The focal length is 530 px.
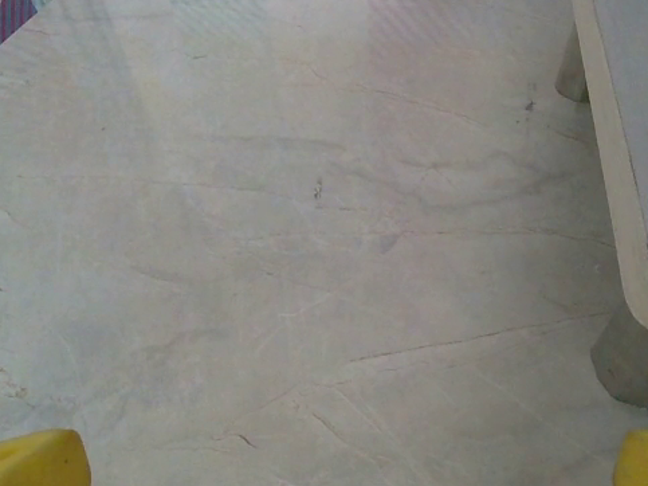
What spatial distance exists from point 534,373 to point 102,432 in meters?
0.133

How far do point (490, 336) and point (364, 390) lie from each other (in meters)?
0.046

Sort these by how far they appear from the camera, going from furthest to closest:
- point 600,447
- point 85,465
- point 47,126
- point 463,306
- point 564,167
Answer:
1. point 47,126
2. point 564,167
3. point 463,306
4. point 600,447
5. point 85,465

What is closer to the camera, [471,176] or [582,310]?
[582,310]

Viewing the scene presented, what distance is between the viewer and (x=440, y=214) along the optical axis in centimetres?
20.8

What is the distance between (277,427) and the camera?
0.510ft

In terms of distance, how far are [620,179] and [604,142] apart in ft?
0.072

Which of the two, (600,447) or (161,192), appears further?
(161,192)

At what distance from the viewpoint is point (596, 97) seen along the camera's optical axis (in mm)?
161

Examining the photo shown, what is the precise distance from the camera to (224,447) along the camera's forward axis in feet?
0.501

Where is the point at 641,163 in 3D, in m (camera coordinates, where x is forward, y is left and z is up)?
(0.126, -0.078, 0.020)

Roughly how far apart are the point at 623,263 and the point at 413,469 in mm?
77

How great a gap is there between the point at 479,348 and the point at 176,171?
0.152m

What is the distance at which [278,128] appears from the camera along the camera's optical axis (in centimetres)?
25.5

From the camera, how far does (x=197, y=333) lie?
0.591ft

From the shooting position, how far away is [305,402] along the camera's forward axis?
0.160m

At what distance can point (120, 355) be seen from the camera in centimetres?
17.7

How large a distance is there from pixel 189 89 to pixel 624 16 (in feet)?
0.670

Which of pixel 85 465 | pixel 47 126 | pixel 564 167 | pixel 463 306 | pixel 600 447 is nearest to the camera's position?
pixel 85 465

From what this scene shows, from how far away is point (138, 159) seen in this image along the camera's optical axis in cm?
24.7

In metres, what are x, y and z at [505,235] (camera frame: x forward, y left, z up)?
(0.198, -0.069, 0.003)

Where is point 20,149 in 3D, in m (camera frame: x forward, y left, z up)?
(0.260, 0.146, 0.045)

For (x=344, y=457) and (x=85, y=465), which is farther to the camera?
(x=344, y=457)
